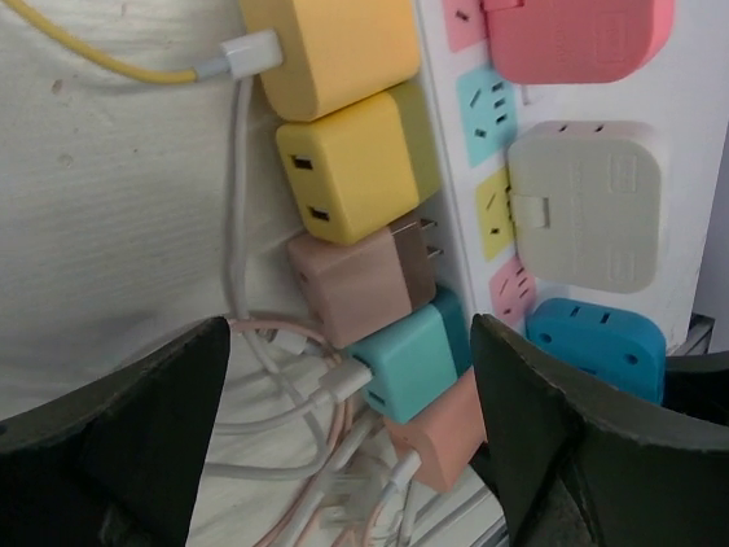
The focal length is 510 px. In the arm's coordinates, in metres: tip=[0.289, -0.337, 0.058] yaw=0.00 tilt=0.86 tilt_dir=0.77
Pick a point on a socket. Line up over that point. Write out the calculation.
Socket: at (487, 93)
Where the gripper would land: (273, 279)
Offset right in the picture ~ 0.073 m
Offset up in the picture ~ 0.065 m
Picture right, in the arm's axes = (cos(yaw), sin(yaw)) = (cos(0.00), sin(0.00)) = (1.000, 0.000)
Picture up, in the arm's axes = (-sin(yaw), cos(yaw)) = (0.000, 1.000)
Move = offset right * picture right + offset up * picture up = 0.073 * (1.000, 0.000) + 0.065 * (0.000, 1.000) = (0.073, 0.065) m
Target = tip + move = (0.289, -0.337) + (0.073, 0.065) = (0.362, -0.272) m
Length of the move = sqrt(0.073**2 + 0.065**2) = 0.098 m
Lined up before moving (within 0.02 m)? 0.098 >= 0.02, so no
